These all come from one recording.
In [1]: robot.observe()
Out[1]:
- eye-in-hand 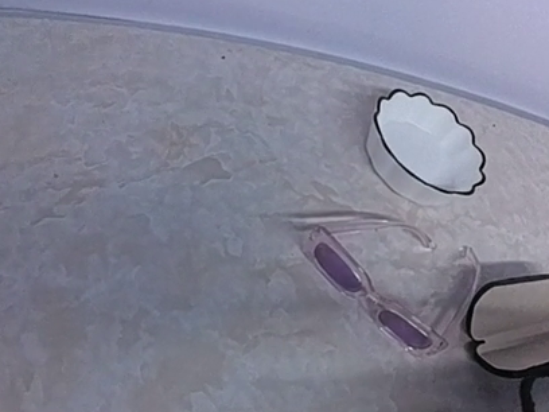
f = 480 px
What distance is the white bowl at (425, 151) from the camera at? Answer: 52.5cm
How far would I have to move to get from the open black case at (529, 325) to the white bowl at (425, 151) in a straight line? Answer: 22.7cm
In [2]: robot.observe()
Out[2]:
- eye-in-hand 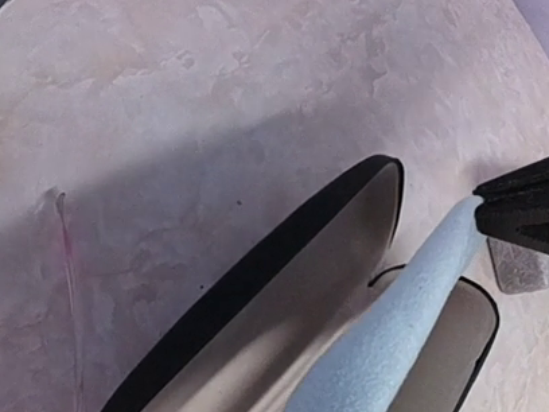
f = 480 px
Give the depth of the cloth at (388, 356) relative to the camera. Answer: 9.5cm
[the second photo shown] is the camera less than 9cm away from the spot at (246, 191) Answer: no
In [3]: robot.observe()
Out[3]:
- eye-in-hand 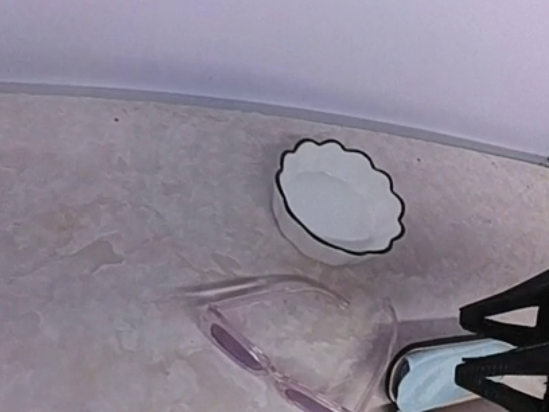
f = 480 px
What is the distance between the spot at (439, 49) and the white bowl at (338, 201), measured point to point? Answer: 25.2cm
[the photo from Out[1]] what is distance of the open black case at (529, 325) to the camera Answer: 44.2cm
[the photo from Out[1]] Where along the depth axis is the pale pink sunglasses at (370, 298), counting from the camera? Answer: 38.2cm
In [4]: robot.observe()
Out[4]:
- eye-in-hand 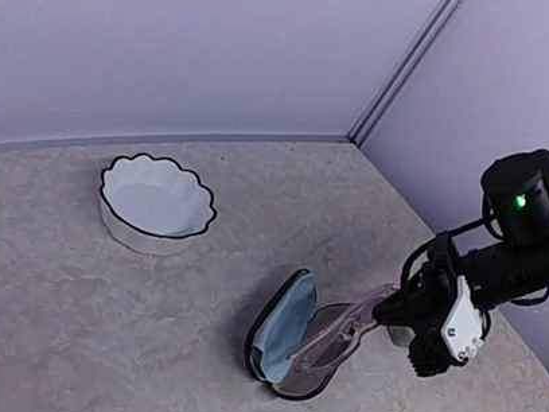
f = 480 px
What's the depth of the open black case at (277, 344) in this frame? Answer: 46.6cm
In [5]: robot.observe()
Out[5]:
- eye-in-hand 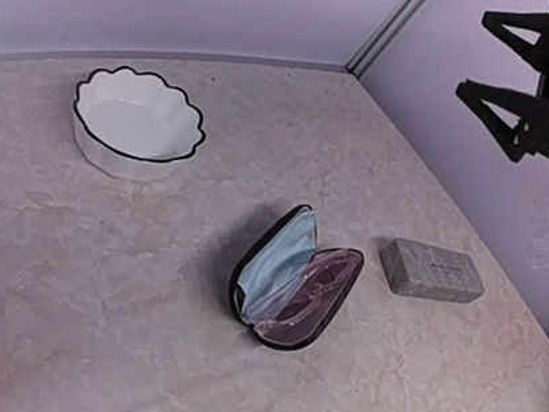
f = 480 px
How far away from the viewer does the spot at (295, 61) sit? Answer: 86.2cm
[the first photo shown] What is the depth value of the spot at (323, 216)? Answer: 43.8cm
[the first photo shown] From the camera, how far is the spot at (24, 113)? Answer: 39.7cm
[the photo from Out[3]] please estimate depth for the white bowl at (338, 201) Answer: 50.4cm
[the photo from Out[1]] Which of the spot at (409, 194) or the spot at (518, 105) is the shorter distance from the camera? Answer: the spot at (409, 194)
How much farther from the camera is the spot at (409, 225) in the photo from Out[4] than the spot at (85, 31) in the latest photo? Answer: 30.1cm
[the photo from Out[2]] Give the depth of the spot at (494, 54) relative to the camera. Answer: 36.9cm
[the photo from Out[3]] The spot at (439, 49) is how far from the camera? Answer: 56.6cm
